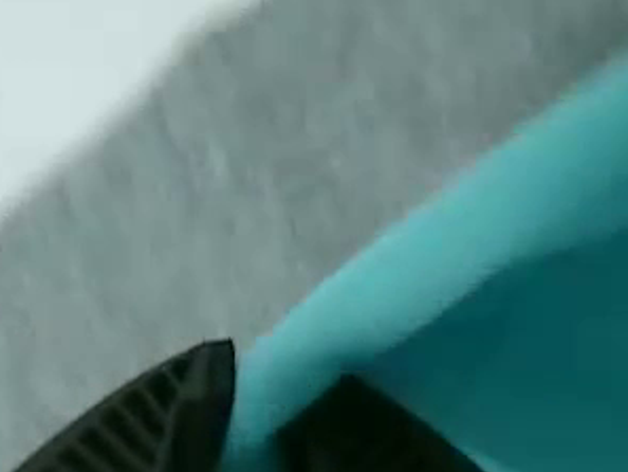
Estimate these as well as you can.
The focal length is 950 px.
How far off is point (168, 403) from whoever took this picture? Roughly 11.9 cm from the viewpoint.
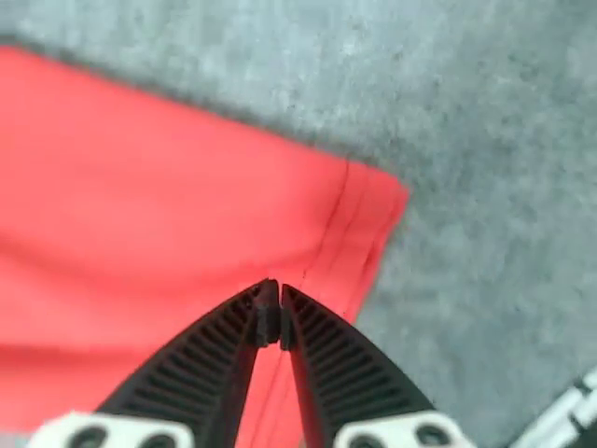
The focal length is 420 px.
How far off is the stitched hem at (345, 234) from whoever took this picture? Roughly 15.3 cm from the viewpoint.
